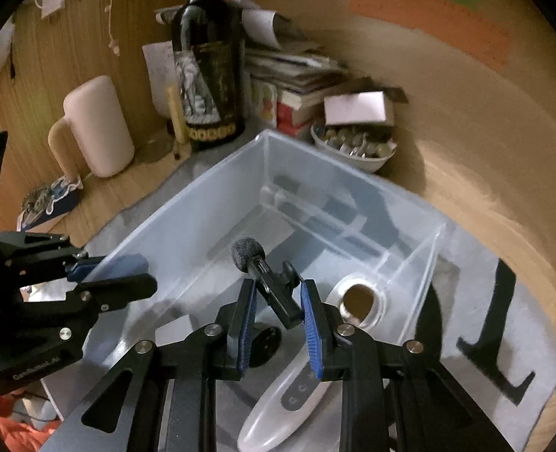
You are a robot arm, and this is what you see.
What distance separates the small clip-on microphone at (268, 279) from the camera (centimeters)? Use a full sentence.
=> The estimated depth of the small clip-on microphone at (268, 279) from the camera is 12.2 cm.
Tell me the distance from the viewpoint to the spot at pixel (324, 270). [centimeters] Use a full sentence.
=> The spot at pixel (324, 270) lies at roughly 19.1 cm from the camera.
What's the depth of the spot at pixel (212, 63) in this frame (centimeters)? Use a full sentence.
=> The spot at pixel (212, 63) has a depth from the camera of 17.2 cm.
